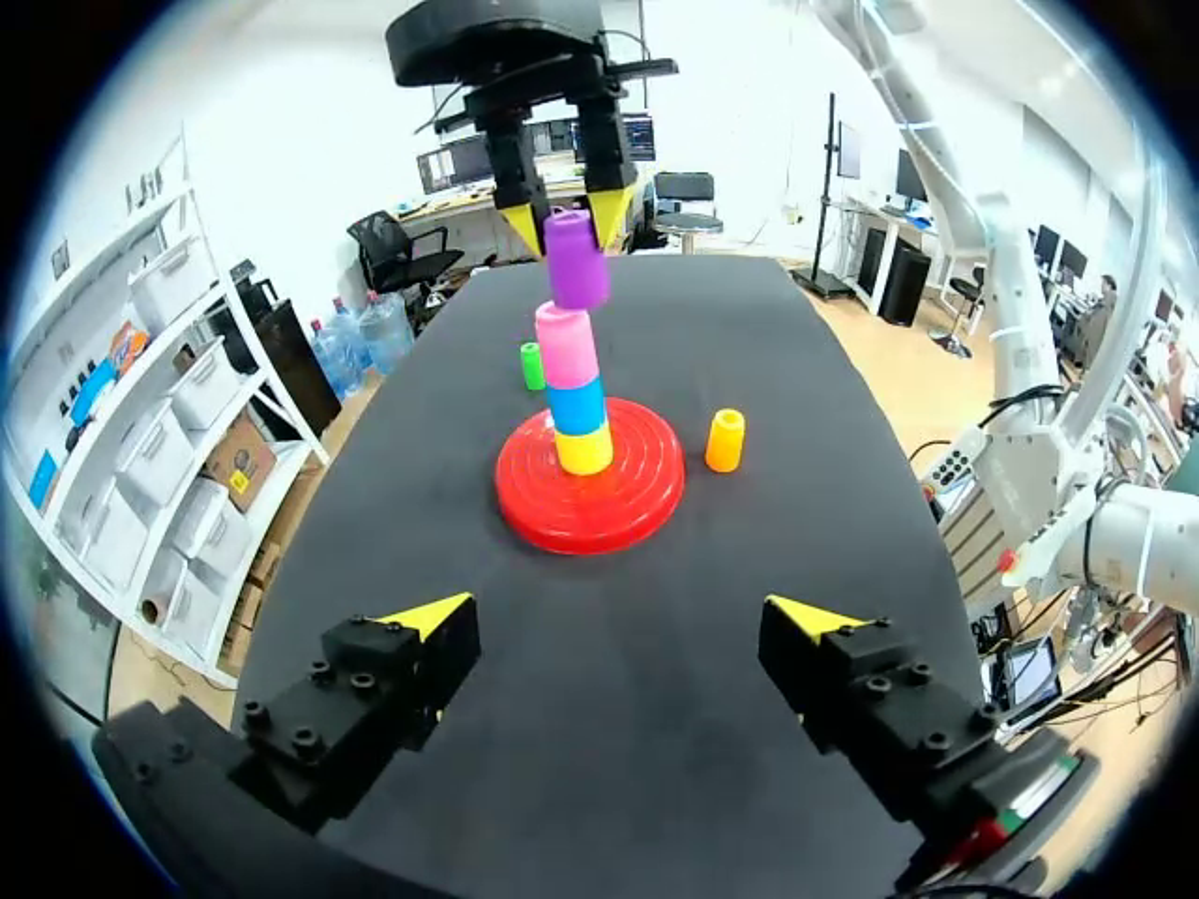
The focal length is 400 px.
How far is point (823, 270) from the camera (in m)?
2.209
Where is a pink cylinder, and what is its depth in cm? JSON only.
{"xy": [564, 345], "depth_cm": 25.2}
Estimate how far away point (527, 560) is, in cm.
30.9
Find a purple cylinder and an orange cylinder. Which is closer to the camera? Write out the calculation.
Purple cylinder: at (576, 259), depth: about 19.7 cm
Orange cylinder: at (725, 441), depth: about 33.3 cm
Compare the depths: 19.7 < 33.3
Closer: purple cylinder
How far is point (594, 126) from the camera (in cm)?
14.2
